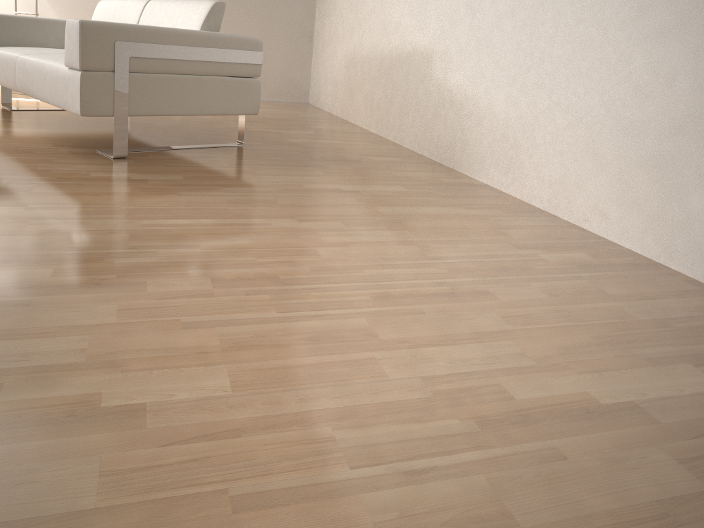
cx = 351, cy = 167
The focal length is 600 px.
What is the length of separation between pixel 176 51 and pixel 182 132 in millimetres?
864

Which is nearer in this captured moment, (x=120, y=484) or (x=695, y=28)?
(x=120, y=484)

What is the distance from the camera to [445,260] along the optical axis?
5.57 feet

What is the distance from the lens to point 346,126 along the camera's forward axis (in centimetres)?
439

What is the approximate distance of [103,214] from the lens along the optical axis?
1.83 metres

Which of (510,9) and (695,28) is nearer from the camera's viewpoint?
(695,28)

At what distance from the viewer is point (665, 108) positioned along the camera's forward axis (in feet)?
6.05

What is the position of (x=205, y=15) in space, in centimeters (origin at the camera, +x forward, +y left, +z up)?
(295, 72, 75)

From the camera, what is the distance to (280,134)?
3.74 m

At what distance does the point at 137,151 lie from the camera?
2.82 m

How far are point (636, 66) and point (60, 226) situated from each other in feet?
6.00

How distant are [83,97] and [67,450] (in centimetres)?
193

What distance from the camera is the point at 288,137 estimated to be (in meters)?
3.66

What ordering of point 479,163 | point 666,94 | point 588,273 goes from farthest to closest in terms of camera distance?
point 479,163, point 666,94, point 588,273

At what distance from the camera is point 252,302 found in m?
1.31

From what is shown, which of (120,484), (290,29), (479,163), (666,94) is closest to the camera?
(120,484)

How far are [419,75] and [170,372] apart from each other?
2751mm

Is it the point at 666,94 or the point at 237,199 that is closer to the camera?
the point at 666,94

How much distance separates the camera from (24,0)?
196 inches

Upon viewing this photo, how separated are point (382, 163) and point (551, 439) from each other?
7.25ft

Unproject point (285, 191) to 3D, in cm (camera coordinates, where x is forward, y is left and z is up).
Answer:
(232, 26, -9)

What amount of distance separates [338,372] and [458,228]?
105cm

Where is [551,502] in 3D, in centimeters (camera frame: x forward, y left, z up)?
(79, -26, -44)
